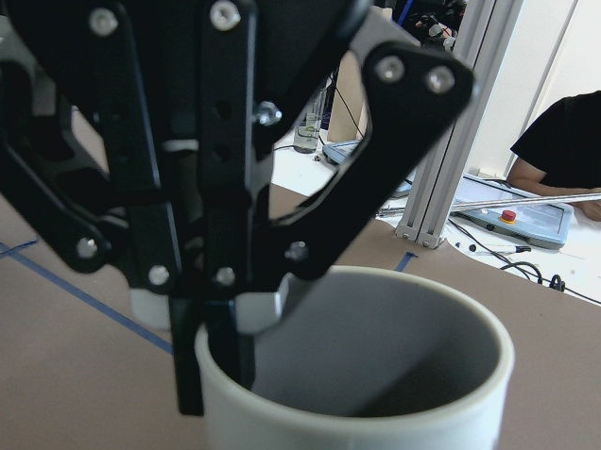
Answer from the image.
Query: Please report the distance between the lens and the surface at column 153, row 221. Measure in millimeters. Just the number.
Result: 111
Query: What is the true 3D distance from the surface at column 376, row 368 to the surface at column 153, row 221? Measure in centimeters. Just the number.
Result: 10.3
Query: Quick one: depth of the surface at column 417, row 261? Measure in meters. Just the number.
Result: 0.636
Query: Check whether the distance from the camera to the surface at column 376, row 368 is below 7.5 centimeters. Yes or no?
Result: no
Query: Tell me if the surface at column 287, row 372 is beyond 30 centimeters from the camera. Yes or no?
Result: no
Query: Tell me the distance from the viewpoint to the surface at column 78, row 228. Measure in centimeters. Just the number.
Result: 11.4
